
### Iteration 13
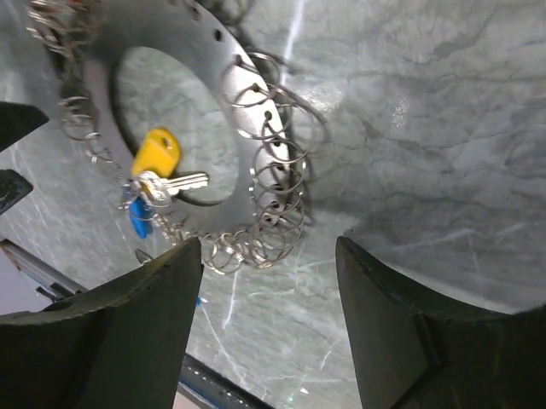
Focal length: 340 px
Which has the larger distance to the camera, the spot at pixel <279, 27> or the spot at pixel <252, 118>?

the spot at pixel <252, 118>

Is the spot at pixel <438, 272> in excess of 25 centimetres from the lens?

no


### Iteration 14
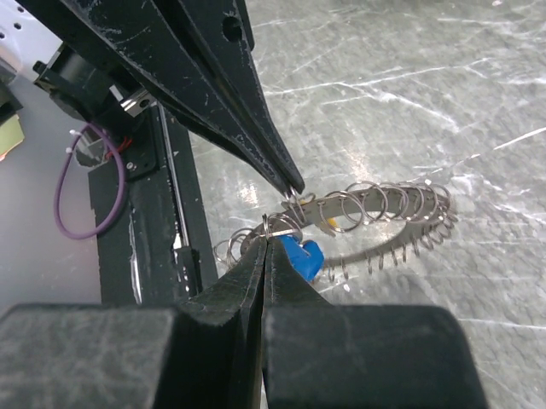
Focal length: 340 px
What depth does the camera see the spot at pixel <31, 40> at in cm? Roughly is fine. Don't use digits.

thirty-five centimetres


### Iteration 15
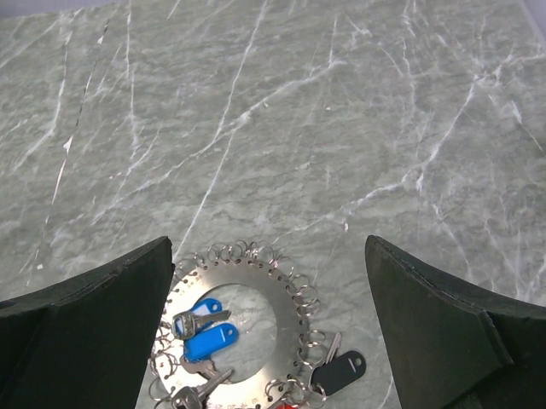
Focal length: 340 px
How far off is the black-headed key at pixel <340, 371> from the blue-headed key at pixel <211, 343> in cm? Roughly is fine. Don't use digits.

eleven centimetres

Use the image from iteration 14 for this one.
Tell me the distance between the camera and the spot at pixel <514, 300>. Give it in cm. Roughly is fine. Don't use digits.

thirty centimetres

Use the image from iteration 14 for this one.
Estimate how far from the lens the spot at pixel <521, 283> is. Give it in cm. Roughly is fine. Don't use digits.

thirty centimetres

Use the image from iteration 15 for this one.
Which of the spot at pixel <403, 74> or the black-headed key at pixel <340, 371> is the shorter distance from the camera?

the black-headed key at pixel <340, 371>

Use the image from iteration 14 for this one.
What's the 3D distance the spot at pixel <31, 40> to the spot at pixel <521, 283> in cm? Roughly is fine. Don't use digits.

fifty-four centimetres

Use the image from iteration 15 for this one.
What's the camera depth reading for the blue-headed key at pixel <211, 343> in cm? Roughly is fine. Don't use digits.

twenty-nine centimetres

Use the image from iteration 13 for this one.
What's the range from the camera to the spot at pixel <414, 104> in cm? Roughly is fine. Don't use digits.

ten centimetres

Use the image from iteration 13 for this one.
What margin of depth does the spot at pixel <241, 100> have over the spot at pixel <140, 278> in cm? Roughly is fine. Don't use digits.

four centimetres

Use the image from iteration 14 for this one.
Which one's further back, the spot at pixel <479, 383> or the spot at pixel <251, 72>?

the spot at pixel <251, 72>

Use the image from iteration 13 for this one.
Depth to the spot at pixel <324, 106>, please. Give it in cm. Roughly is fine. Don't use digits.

twelve centimetres

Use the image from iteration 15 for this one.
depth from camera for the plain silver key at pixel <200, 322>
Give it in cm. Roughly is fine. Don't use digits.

thirty-one centimetres

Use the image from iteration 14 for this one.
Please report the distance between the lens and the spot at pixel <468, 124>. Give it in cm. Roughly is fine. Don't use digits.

thirty-seven centimetres

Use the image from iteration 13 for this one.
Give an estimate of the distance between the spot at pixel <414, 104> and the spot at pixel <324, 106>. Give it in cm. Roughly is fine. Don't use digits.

three centimetres

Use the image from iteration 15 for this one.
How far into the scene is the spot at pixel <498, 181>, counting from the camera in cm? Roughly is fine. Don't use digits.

thirty-four centimetres

